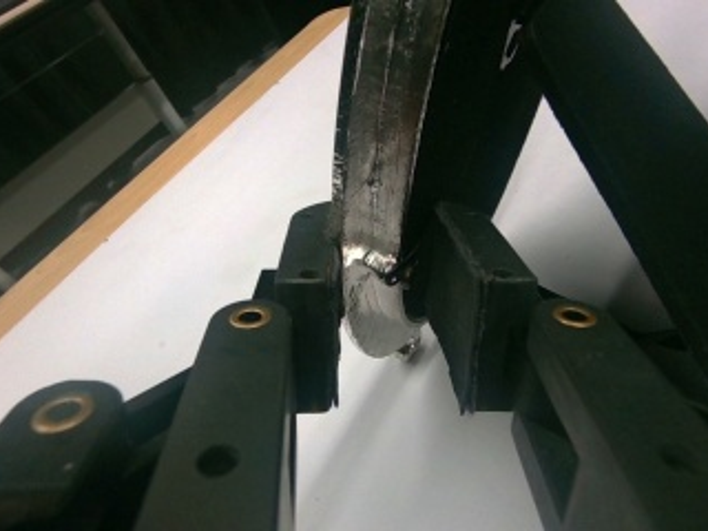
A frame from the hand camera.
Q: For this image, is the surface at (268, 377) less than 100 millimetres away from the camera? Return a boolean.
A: true
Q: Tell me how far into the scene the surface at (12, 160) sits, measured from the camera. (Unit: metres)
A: 1.476 metres
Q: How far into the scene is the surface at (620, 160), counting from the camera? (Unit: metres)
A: 0.099 metres
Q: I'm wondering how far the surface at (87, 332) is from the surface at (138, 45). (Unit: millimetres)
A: 1689 millimetres
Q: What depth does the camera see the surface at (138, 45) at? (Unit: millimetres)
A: 1639 millimetres
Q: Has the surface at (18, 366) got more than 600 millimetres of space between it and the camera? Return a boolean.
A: false
